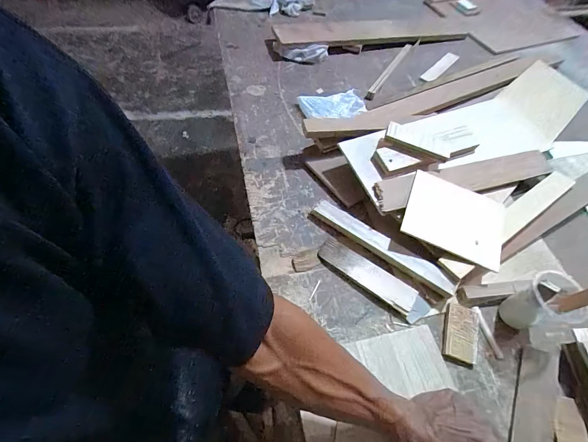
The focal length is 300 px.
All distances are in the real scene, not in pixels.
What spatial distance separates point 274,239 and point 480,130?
1.609ft

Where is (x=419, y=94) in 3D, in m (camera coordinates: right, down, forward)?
(0.302, -0.305, 0.727)

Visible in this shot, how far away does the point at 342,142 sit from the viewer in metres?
0.578

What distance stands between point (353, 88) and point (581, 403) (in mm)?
734

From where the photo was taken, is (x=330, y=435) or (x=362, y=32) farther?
(x=362, y=32)

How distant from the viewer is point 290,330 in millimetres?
267

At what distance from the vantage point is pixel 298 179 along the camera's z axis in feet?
2.011

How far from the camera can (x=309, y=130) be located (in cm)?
59.3

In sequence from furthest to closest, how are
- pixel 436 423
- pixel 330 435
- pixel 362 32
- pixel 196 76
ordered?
pixel 196 76 > pixel 362 32 > pixel 330 435 > pixel 436 423

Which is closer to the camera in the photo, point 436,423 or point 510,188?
point 436,423

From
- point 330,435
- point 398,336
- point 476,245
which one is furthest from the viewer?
point 476,245

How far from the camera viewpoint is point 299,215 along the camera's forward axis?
565 millimetres

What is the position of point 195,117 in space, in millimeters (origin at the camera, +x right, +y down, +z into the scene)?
(-753, -790, 2303)

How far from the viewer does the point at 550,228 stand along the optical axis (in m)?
0.571

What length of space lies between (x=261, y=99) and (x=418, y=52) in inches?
20.23

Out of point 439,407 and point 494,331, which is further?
point 494,331

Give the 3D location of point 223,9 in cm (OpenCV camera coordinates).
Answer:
(-25.1, -75.4, 107.6)

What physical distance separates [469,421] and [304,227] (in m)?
0.350

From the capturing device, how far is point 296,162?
0.635 m

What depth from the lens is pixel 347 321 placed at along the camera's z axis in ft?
1.530

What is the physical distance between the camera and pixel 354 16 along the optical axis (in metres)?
1.157

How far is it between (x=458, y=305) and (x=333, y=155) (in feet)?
1.176

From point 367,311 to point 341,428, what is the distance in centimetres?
16.2
